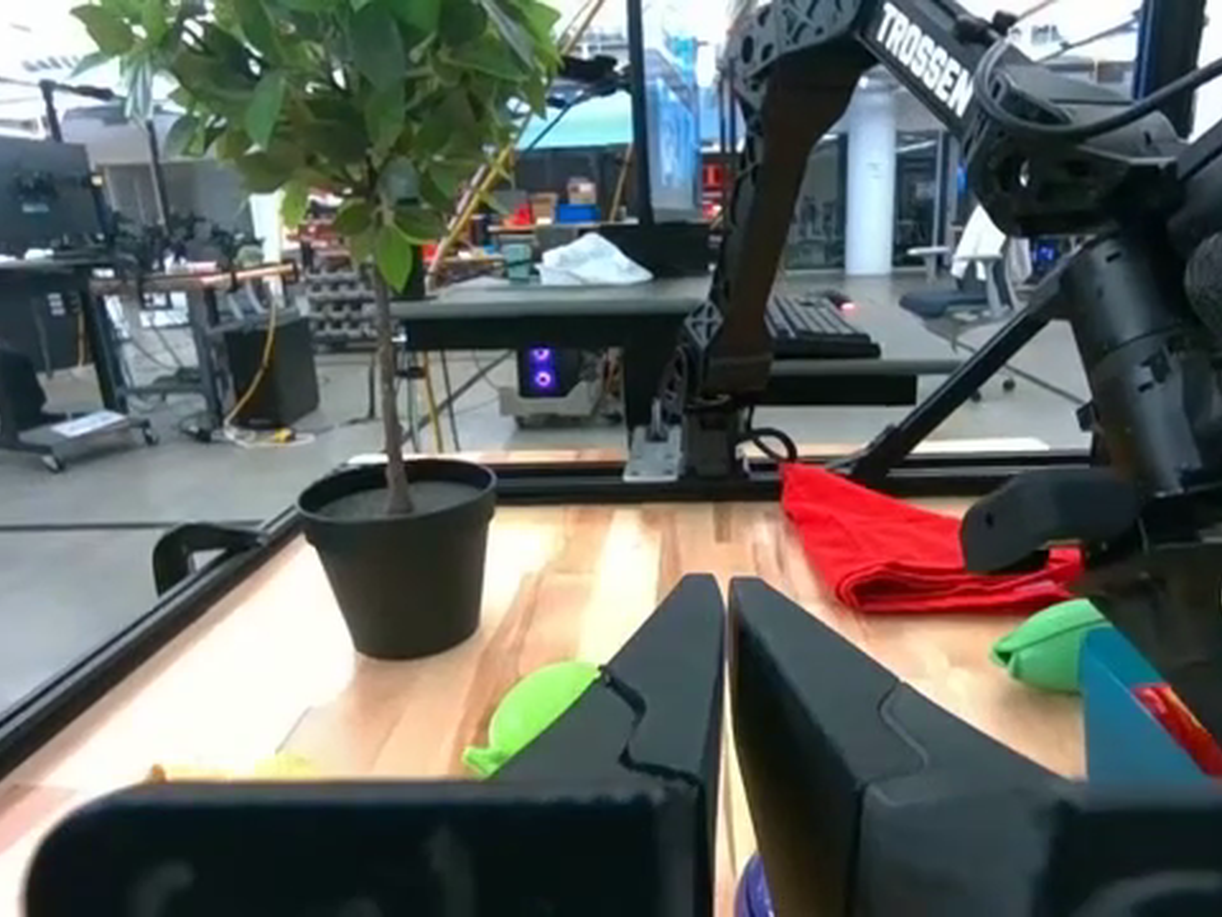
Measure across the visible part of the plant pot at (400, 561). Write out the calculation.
Physical span ≈ 9.7 cm
Opposite edges: (323, 569), (485, 551)
Span in the image = sqrt((485 - 323)^2 + (569 - 551)^2) = 163 px
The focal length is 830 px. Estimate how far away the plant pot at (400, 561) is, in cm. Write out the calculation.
Depth = focal length * physical span / span in the image = 830 * 9.7 / 163 = 49.4 cm
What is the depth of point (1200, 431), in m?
0.290
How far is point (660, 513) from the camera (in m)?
0.731
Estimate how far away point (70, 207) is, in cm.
370.2
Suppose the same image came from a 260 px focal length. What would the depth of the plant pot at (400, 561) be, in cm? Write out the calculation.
Depth = focal length * physical span / span in the image = 260 * 9.7 / 163 = 15.5 cm
